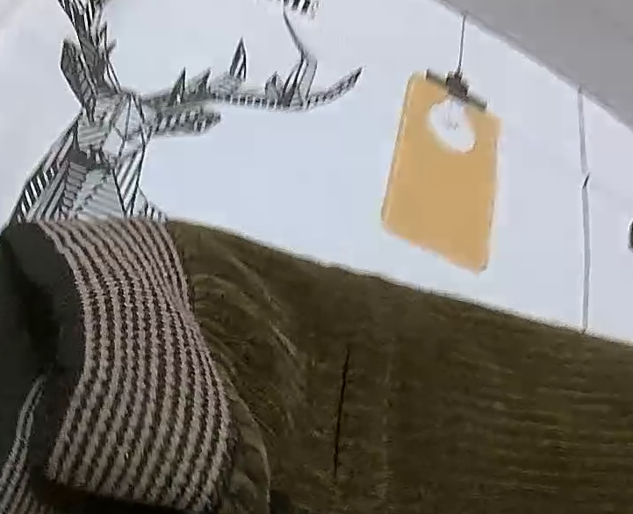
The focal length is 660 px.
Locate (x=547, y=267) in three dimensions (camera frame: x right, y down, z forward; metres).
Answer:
(0.117, 0.003, 0.320)

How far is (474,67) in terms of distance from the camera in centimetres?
36.9

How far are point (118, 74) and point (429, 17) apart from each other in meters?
0.198

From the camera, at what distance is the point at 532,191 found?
13.38 inches

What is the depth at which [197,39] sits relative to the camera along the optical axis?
0.293m

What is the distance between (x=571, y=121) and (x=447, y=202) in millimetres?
141

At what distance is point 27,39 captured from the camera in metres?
0.256

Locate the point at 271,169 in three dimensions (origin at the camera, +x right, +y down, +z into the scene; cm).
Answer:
(-1.8, -3.7, 27.6)

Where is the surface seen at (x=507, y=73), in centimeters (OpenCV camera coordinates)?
(11.8, -11.4, 38.0)

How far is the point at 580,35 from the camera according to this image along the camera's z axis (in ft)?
1.462

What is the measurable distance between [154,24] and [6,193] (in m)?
0.113

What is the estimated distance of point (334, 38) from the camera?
1.084 feet

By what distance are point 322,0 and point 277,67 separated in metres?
0.067

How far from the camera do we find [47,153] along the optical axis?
0.238m

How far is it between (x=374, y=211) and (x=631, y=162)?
221mm

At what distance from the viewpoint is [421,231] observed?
0.294m

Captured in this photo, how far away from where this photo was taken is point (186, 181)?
0.258 m
